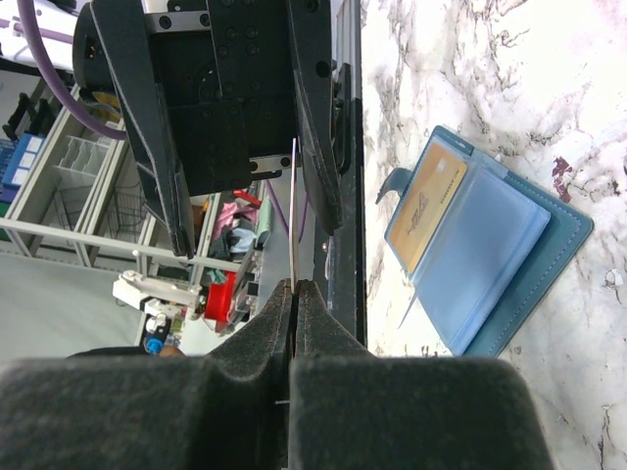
Q1. I'd like to know which is nearer the camera: point 409,69 or point 512,157. Tell me briefly.
A1. Closer: point 512,157

Q2. what depth is point 112,205 at
Tell me briefly.
A2. Looks like 230.0 centimetres.

Q3. In the actual world, point 512,157 is how far from point 401,207? Tell me briefly.
A3. My estimate is 10.7 centimetres.

Q4. How far does point 356,52 lie from the point of view of this shot? Tell me briefly.
A4. Depth: 56.3 centimetres.

Q5. How far is point 356,52 to point 112,205? Tell me briefly.
A5. The distance is about 216.6 centimetres.

Q6. How much is the distance from point 399,145 to point 409,69? Tell me briefly.
A6. Looks like 8.1 centimetres.

Q7. How far off is point 46,211 from whoever took this picture? Tell me briefly.
A7. Point 46,211 sits about 219.1 centimetres away.

